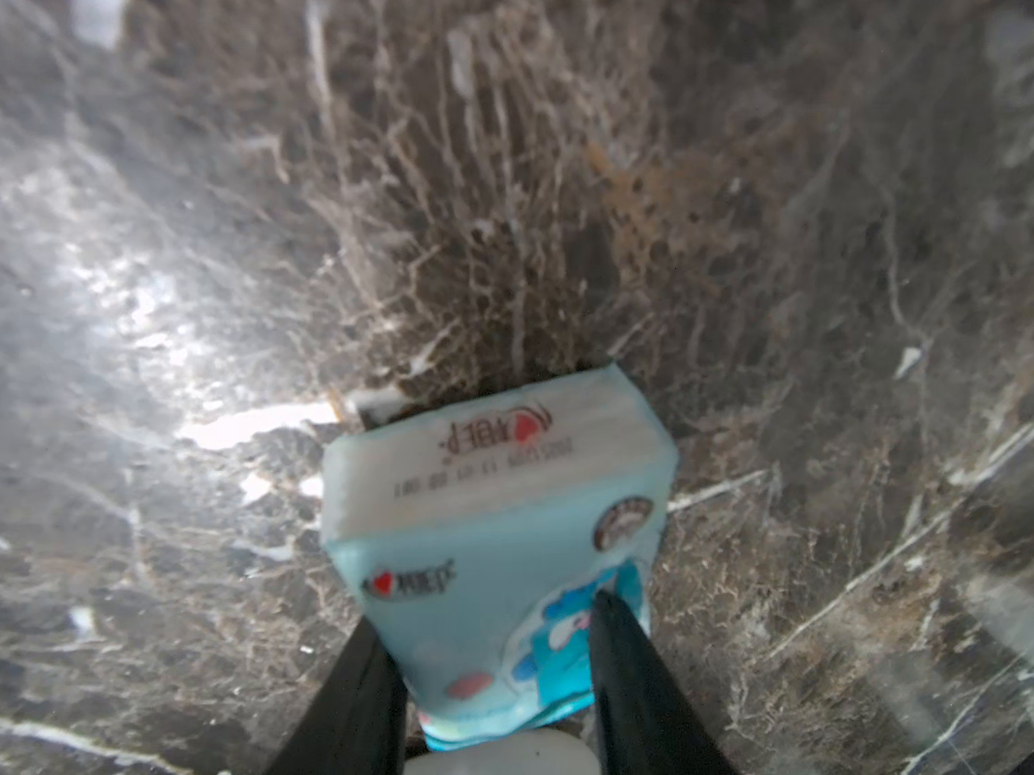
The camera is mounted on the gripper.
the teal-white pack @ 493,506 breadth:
2.0 in.
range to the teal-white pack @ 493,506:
2.7 in.
